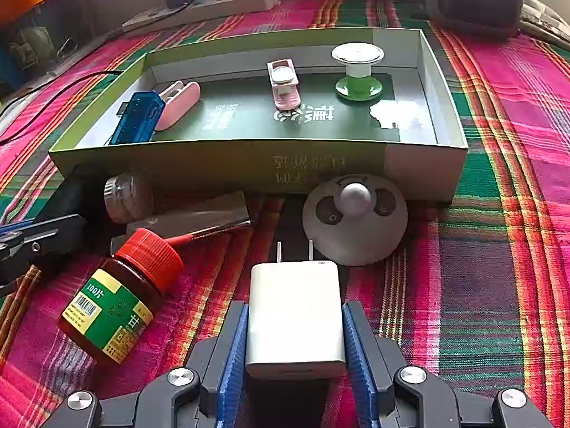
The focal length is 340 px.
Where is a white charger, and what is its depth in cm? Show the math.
Position in the image: (296, 320)
Edge pixels: (249, 313), (341, 308)
Size in the image = √((341 − 249)² + (313 − 308)²) = 92 px
True size ≈ 3.1 cm
Depth = focal length × true size ÷ size in the image = 340 × 3.1 ÷ 92 = 11.5 cm
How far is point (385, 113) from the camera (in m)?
0.21
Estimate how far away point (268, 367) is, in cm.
10.3
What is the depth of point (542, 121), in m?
0.20
